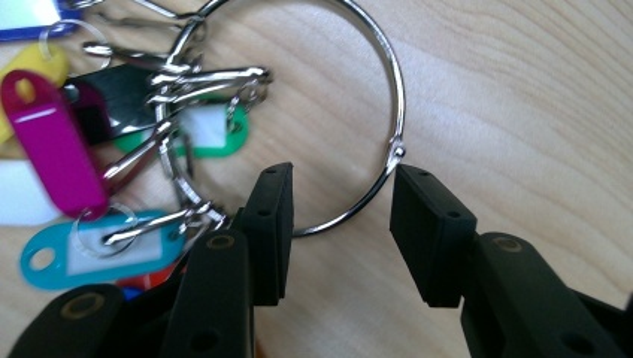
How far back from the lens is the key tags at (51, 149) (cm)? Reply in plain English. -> The depth at the key tags at (51, 149) is 9.6cm.
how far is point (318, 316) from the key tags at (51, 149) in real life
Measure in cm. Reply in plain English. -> Going straight from the key tags at (51, 149) to point (318, 316) covers 10.8cm.
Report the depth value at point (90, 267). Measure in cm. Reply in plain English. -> Point (90, 267) sits 10.3cm from the camera.
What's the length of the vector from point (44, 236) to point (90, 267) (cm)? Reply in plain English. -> Going straight from point (44, 236) to point (90, 267) covers 1.9cm.
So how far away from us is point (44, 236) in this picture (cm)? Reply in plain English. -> The z-distance from the camera to point (44, 236) is 10.4cm.
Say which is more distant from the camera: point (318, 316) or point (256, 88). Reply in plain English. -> Of point (318, 316) and point (256, 88), the more remote from the camera is point (318, 316).
